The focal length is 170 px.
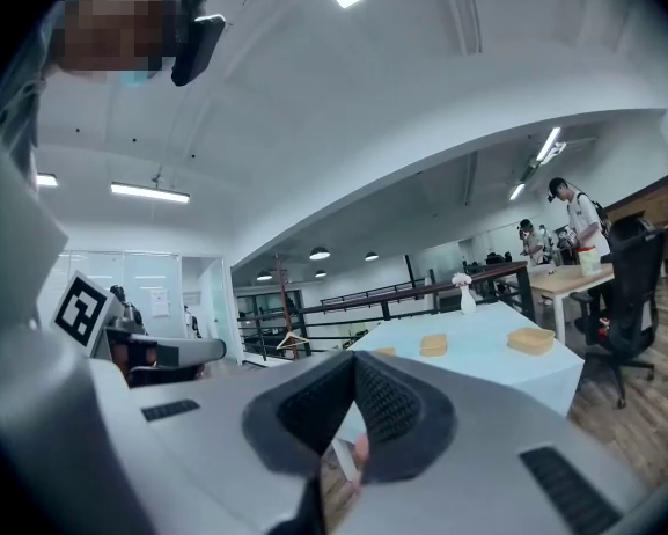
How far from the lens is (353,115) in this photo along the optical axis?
1.82 metres

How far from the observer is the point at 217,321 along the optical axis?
382.3 centimetres

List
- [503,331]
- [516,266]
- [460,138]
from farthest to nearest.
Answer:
[460,138]
[516,266]
[503,331]

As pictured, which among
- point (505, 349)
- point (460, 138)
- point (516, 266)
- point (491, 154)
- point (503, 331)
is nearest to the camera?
point (505, 349)

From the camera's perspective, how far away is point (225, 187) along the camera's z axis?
10.071ft

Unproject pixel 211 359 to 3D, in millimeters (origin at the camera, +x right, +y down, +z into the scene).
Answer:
(-134, 98, 159)

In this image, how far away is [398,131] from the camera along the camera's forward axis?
1.47 metres

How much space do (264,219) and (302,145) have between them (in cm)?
137.5

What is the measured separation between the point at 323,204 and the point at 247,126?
6.089 ft

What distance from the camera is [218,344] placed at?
16.9 centimetres

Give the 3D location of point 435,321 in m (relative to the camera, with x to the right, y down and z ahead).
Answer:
(0.700, 0.382, 1.065)

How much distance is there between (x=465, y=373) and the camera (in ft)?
1.35

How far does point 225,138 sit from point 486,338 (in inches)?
148.51

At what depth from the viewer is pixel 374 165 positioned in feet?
5.36

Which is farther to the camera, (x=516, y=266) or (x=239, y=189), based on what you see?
(x=239, y=189)

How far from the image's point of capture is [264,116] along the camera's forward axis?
2.02m

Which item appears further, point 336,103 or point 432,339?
point 336,103

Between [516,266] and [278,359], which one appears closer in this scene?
[516,266]

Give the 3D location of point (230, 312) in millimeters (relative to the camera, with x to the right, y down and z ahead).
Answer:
(-2194, 942, 3439)

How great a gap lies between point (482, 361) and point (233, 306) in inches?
162.06

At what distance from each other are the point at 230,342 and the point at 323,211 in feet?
10.88

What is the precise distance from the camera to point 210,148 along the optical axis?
228.4 cm

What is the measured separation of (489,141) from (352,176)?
1433 millimetres
